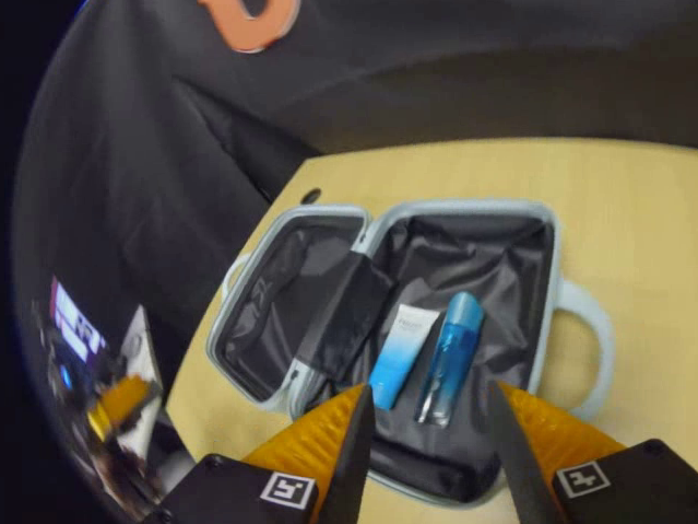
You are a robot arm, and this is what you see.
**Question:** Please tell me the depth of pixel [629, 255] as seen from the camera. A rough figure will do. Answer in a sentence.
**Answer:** That's 0.33 m.

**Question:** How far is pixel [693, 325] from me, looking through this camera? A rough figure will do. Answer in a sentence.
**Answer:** It's roughly 0.24 m from the lens.

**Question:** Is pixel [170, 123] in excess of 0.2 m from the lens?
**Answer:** Yes.

